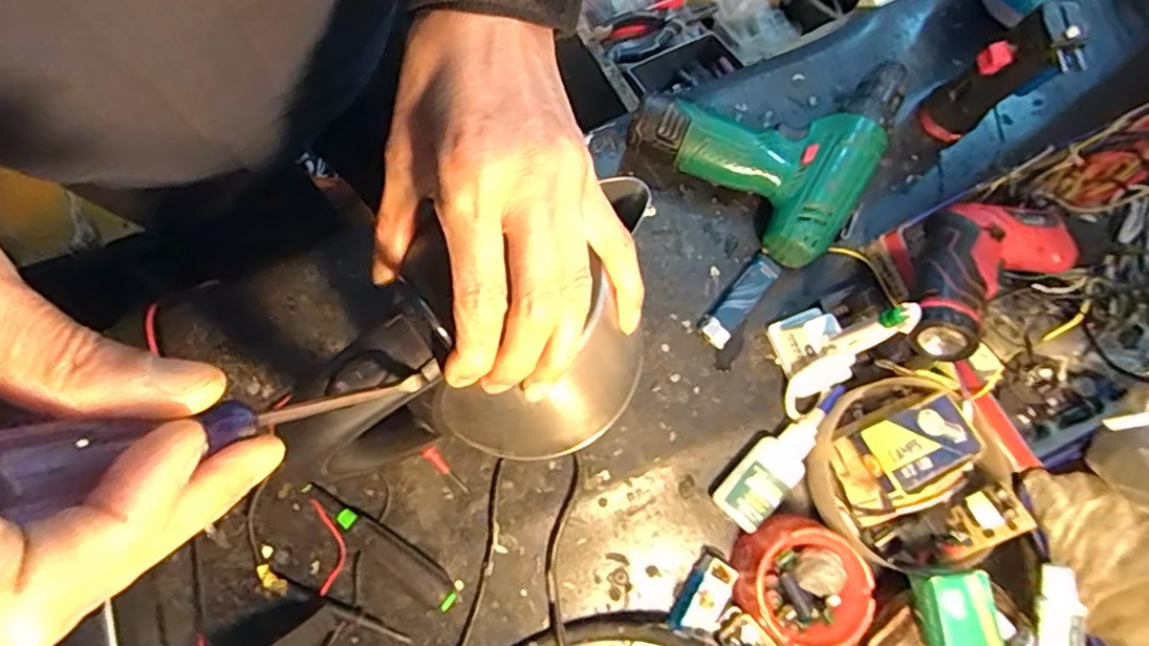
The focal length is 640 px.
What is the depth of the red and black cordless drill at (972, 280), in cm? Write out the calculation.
Opposite edges: (916, 263), (1078, 263)
Real span ≈ 11.2 cm
Span in the image = 1078 - 916 = 162 px
Depth = focal length * real span / span in the image = 640 * 11.2 / 162 = 44.2 cm
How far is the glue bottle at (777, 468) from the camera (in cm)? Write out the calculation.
Opposite edges: (844, 388), (729, 517)
Real span ≈ 12.7 cm
Span in the image = sqrt((844 - 729)^2 + (517 - 388)^2) = 173 px
Depth = focal length * real span / span in the image = 640 * 12.7 / 173 = 47.0 cm
